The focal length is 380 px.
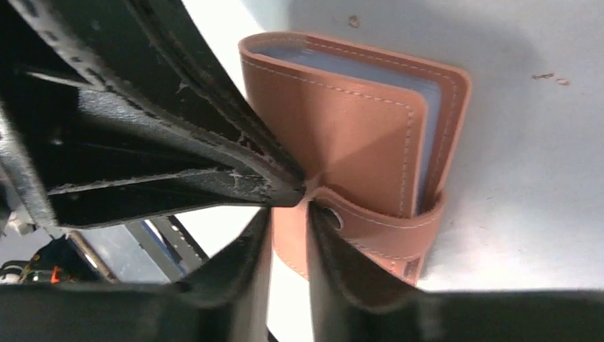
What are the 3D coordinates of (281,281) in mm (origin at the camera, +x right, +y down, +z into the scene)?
(-14, 76, 259)

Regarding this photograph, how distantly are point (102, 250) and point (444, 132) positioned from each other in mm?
612

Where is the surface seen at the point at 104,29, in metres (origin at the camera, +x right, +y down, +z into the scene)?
(-0.034, -0.024, 0.063)

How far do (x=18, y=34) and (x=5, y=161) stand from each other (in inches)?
1.19

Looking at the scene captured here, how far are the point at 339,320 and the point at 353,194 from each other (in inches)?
2.44

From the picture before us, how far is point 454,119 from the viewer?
4.49 inches

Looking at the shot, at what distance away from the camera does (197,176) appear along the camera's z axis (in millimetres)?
118

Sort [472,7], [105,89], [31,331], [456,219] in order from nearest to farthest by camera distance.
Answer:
[31,331] < [105,89] < [472,7] < [456,219]

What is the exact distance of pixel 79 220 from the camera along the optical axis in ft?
0.369

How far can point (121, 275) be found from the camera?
598mm

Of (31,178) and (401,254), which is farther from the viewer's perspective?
(401,254)

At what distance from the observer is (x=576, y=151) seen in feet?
0.337

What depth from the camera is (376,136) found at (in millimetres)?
106

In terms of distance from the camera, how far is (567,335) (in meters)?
0.031

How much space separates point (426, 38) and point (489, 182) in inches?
2.00

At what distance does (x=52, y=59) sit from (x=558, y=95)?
0.117 meters

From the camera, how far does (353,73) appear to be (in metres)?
0.117

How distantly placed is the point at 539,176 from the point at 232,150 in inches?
3.56

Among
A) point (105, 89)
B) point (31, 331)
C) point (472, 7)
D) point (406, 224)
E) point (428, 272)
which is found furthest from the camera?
point (428, 272)

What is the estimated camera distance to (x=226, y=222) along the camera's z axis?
0.264m

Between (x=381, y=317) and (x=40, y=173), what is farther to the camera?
(x=40, y=173)

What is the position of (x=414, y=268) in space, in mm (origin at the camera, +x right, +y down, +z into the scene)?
(44, 38, 148)

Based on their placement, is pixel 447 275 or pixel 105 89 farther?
pixel 447 275
